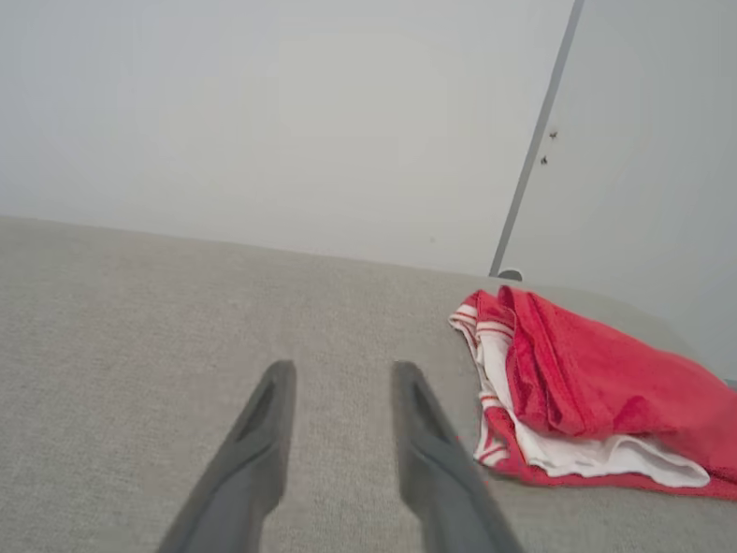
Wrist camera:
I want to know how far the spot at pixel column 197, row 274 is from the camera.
About 41.3 centimeters from the camera.
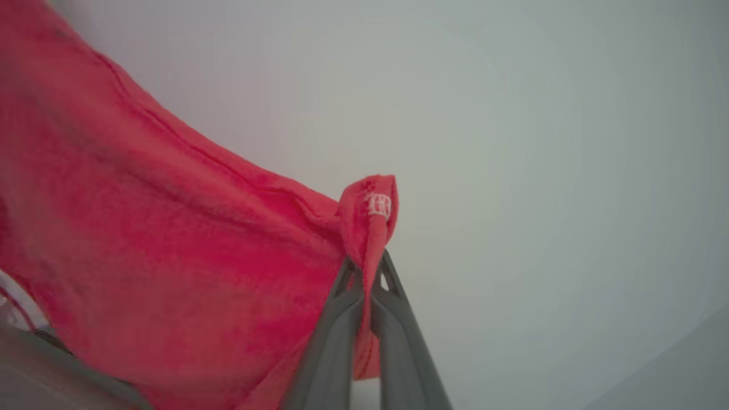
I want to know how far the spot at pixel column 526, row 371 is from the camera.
About 28.4 centimeters from the camera.
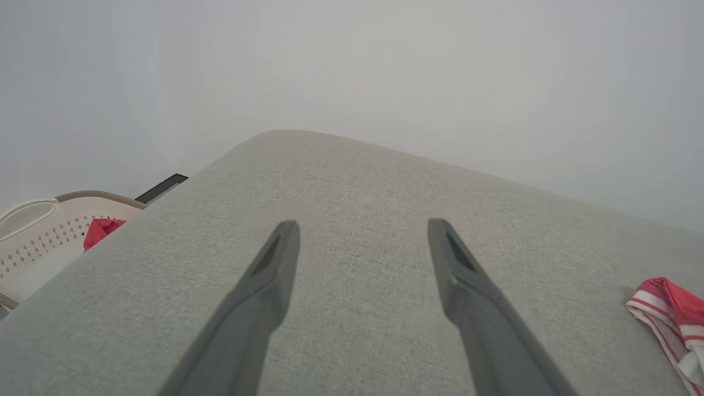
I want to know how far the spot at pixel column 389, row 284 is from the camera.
About 26.1 centimeters from the camera.
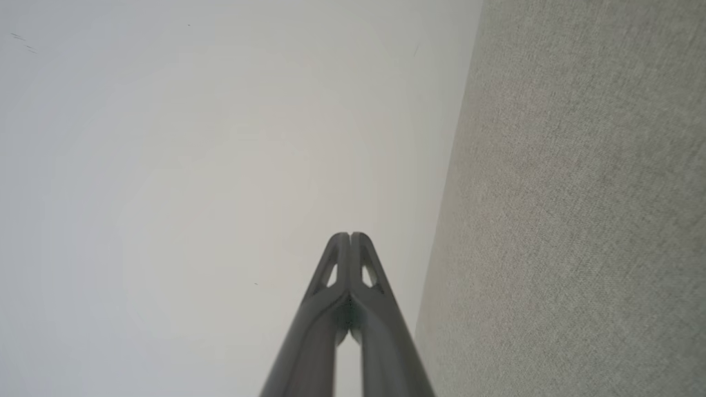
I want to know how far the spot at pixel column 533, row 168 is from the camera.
About 19.5 centimeters from the camera.
